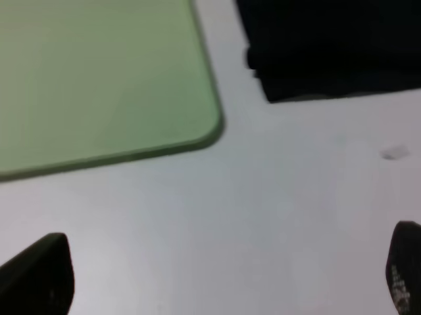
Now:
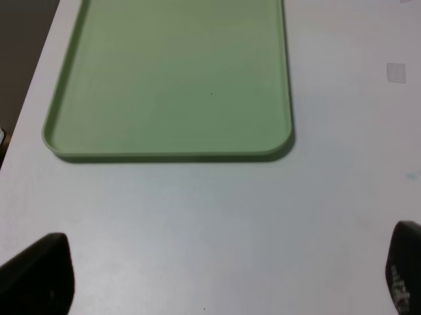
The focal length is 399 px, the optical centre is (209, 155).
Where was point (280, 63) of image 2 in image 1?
[200, 46]
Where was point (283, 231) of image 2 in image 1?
[226, 215]
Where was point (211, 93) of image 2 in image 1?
[134, 87]
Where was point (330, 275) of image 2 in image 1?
[277, 249]
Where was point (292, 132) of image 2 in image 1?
[221, 116]
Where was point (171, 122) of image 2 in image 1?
[96, 123]
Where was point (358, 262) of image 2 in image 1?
[301, 232]
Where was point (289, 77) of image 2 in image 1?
[210, 59]
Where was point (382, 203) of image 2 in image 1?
[315, 170]
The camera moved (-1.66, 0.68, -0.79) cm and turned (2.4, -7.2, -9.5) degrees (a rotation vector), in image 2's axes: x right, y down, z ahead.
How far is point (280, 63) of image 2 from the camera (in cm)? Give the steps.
In image 1: (200, 46)
Lens distortion: small
Corrected for the turn = (200, 46) rotated by (-2.4, 7.2, 9.5) degrees = (267, 67)
Disparity in x = 267 - 280 = -13 px
Pixels from centre = 267 - 209 = 58 px
Depth = (focal length * move right - pixels from centre * move ahead) / disparity = (399 * (-1.66) - 58 * (-0.79)) / (-13) = (-662.34 - (-45.82)) / (-13) = -616.52 / (-13) = 47.4 cm
